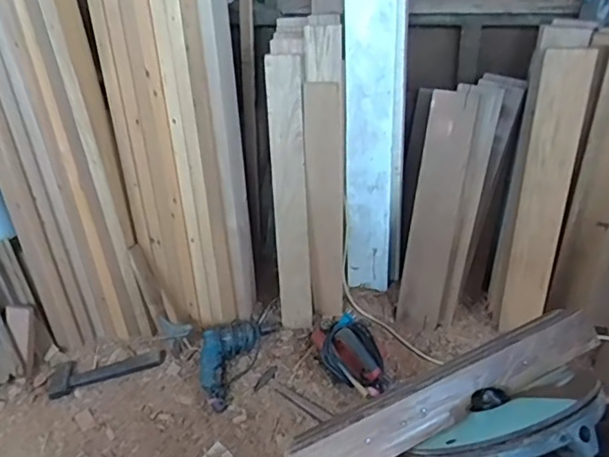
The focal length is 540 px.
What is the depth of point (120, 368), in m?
1.60
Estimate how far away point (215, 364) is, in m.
1.54
